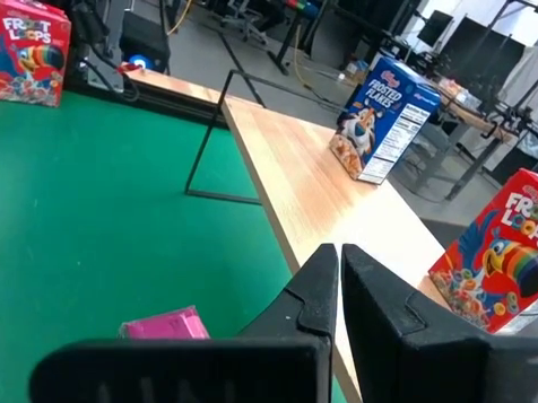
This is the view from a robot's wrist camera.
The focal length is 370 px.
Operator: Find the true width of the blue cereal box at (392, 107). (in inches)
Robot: ~3.3 inches
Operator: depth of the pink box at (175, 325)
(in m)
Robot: ~0.201 metres
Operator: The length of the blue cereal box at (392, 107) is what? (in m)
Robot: ~0.122 metres
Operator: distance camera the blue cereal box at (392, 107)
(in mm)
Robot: ~378 millimetres
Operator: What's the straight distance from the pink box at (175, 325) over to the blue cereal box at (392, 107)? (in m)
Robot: ~0.289 metres
